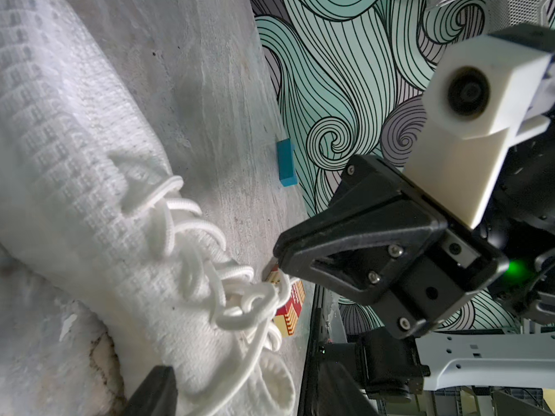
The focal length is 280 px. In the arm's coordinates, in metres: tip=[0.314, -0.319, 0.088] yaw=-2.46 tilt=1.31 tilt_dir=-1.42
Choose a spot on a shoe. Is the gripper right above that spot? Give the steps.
Shoe: at (61, 168)
Going straight down, the gripper lands at: (183, 379)
Error right in the picture: about -0.058 m
Error up in the picture: about 0.059 m
Picture right, in the arm's axes = (cos(yaw), sin(yaw)) = (cos(-2.46), sin(-2.46)) = (-0.777, -0.630)
Picture up, in the arm's axes = (-sin(yaw), cos(yaw)) = (0.630, -0.777)
Move = error right * picture right + error up * picture up = -0.058 * (-0.777, -0.630) + 0.059 * (0.630, -0.777) = (0.082, -0.009) m
Goal = tip + move = (0.314, -0.319) + (0.082, -0.009) = (0.396, -0.328) m
Length of the move = sqrt(0.082^2 + (-0.009)^2) = 0.082 m
Lined up (within 0.02 m)? 0.082 >= 0.02, so no
